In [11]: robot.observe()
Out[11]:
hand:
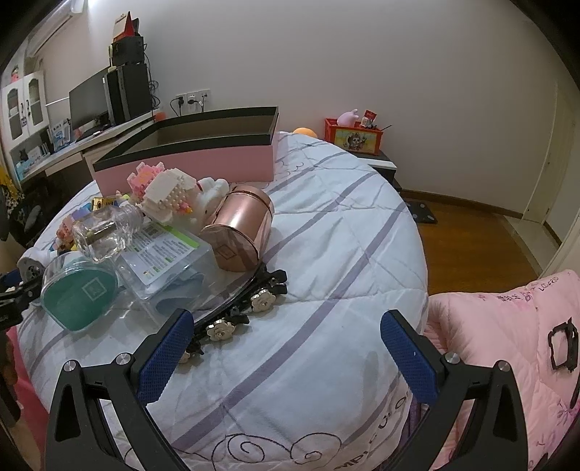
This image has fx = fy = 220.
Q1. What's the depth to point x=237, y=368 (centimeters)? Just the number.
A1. 10.4

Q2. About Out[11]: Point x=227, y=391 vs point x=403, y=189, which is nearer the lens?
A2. point x=227, y=391

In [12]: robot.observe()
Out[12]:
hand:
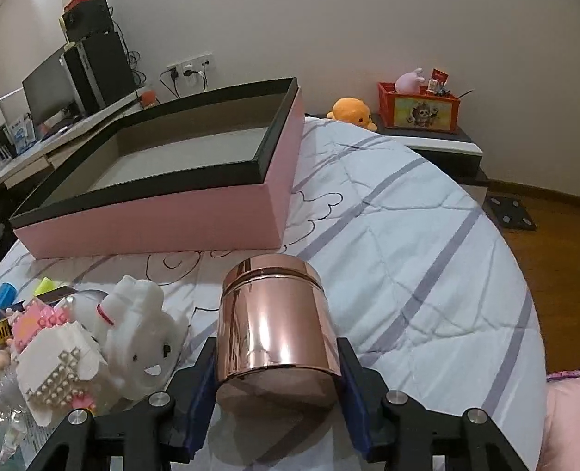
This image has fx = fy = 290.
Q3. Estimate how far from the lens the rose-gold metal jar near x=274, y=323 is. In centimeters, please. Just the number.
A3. 8.5

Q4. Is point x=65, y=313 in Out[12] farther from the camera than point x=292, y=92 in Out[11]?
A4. No.

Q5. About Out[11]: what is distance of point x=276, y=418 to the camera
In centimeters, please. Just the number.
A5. 8.6

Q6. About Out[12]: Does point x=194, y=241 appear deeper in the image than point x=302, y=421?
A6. Yes.

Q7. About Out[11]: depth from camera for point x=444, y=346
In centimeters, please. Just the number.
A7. 28.5

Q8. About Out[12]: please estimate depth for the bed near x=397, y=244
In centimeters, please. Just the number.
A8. 15.6

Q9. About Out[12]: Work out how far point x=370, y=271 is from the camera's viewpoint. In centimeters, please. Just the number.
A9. 14.4

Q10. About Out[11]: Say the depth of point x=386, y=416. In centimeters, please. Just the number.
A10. 8.7

